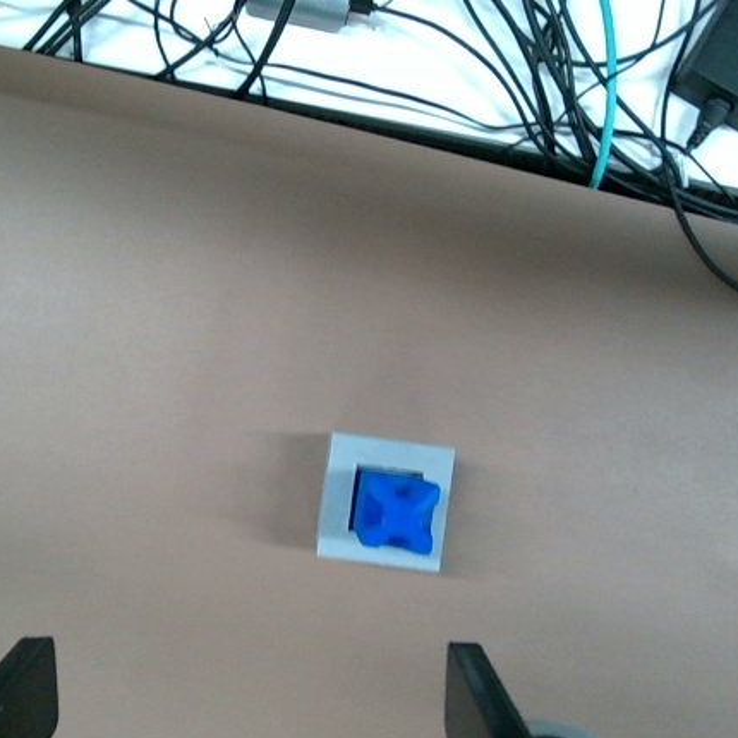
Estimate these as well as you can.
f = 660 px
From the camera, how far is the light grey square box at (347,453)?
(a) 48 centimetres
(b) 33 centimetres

a

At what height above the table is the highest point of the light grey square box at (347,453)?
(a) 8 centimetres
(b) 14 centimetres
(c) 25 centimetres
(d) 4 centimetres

a

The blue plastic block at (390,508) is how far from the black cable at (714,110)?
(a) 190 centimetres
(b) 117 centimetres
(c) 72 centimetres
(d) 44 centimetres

d

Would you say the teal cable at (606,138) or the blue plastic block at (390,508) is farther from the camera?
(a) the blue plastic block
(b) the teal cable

b

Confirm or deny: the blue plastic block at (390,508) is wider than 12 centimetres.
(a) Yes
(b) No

b

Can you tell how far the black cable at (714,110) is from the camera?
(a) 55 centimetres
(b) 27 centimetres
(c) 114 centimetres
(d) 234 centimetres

a

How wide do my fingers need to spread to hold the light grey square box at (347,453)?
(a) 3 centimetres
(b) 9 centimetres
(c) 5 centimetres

b

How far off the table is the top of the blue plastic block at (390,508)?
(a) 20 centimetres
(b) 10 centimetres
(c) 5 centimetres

b

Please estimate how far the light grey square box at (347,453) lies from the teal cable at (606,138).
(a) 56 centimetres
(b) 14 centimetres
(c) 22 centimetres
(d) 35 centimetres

d

